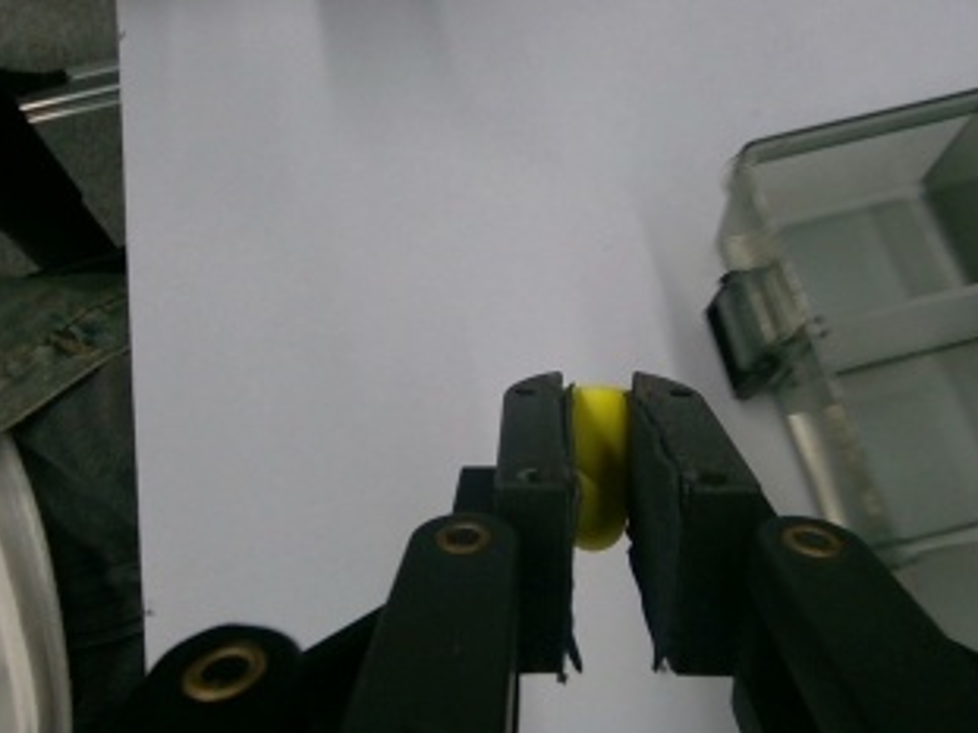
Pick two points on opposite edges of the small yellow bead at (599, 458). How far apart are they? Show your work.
Real size ≈ 2.2 cm
Opposite edges: (599, 385), (599, 548)
Size in the image = 548 - 385 = 163 px
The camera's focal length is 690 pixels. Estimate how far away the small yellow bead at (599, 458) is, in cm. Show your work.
Distance from the camera = focal length × real size / size in the image = 690 × 2.2 / 163 = 9.3 cm
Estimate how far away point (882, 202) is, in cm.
20.0
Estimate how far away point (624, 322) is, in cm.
19.6
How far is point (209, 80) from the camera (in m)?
0.24
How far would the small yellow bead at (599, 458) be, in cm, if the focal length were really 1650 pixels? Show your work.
Distance from the camera = focal length × real size / size in the image = 1650 × 2.2 / 163 = 22.3 cm
